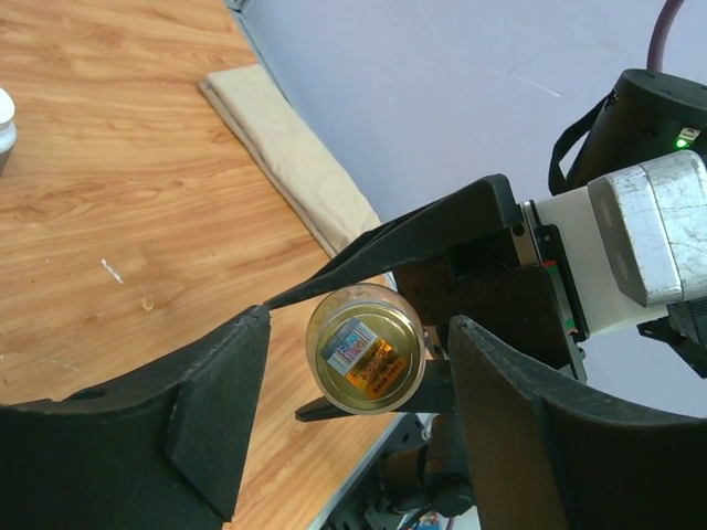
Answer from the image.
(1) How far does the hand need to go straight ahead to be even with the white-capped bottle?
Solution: 174 mm
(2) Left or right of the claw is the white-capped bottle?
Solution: left
